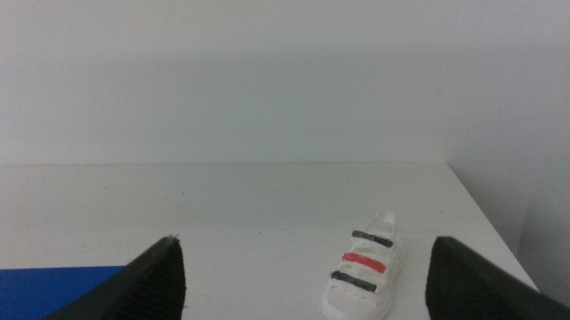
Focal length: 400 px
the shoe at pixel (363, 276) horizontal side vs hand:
right
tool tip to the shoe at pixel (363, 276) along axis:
7 inches
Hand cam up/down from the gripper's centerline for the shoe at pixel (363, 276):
down
